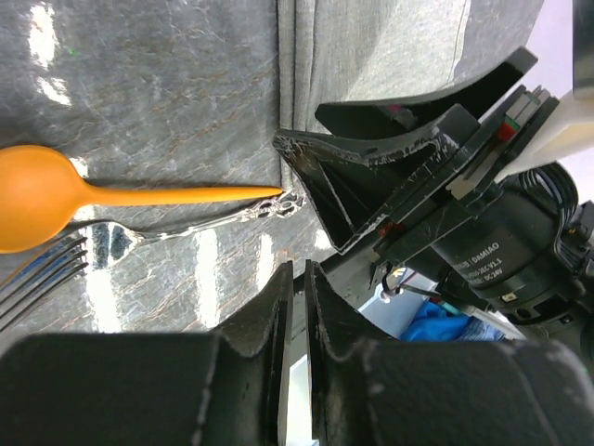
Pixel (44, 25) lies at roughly 12 centimetres from the camera.
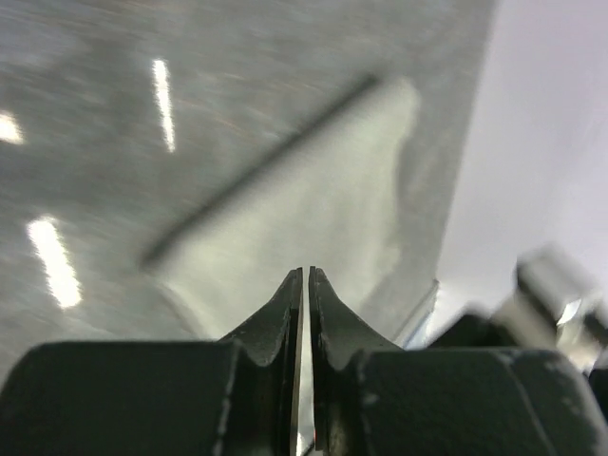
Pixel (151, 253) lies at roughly 18 centimetres from the camera.
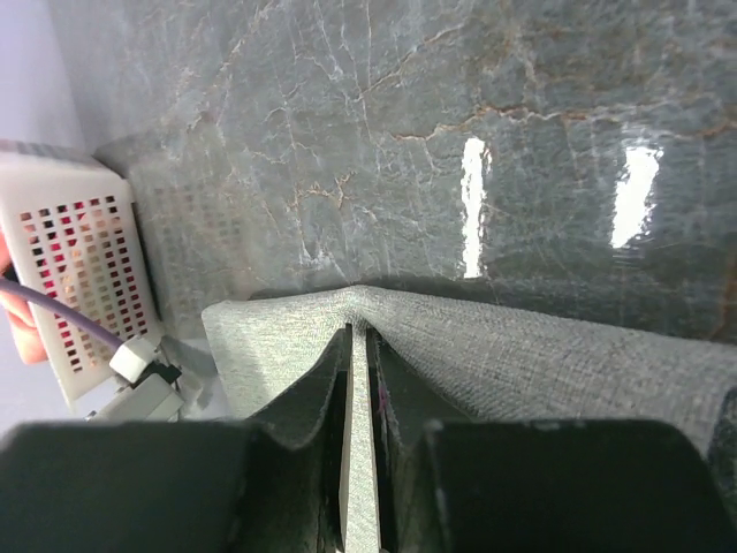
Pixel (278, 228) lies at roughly 20 centimetres from the camera.
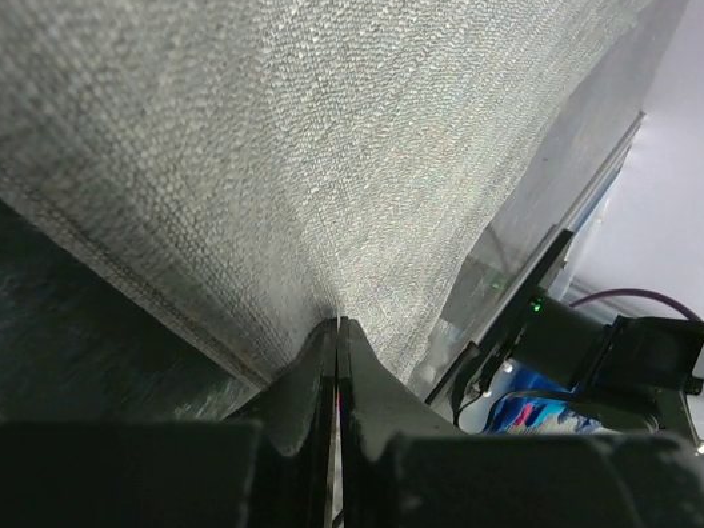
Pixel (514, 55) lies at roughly 17 centimetres from the camera.
